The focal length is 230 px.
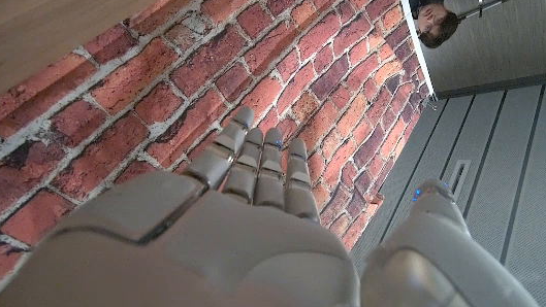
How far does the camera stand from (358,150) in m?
0.80

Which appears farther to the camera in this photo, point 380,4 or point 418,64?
point 418,64

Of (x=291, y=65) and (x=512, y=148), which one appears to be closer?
(x=291, y=65)

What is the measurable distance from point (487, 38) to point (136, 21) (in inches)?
94.00

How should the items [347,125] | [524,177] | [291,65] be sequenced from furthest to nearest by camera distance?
[524,177]
[347,125]
[291,65]

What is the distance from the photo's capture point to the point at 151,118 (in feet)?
1.68

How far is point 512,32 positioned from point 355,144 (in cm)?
187.0

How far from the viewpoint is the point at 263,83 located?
58.7cm

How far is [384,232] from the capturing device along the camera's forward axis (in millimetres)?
1518

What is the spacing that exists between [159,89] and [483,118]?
221.5 centimetres

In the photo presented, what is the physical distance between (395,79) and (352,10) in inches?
13.05

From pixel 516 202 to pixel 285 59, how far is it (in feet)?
5.15

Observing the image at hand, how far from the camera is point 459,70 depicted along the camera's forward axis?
1940mm

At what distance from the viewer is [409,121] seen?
3.174 feet

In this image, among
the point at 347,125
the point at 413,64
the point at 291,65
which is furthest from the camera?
the point at 413,64

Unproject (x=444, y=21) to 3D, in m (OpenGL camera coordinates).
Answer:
(1.213, 0.867, -1.533)

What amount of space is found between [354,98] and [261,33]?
394 millimetres

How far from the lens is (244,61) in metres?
0.57

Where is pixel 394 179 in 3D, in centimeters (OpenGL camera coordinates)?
(97.0, -19.3, -174.7)

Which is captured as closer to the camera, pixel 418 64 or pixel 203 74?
pixel 203 74

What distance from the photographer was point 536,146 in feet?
4.38

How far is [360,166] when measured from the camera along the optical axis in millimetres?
809

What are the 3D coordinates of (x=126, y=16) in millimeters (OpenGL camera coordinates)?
(-288, 251, -482)
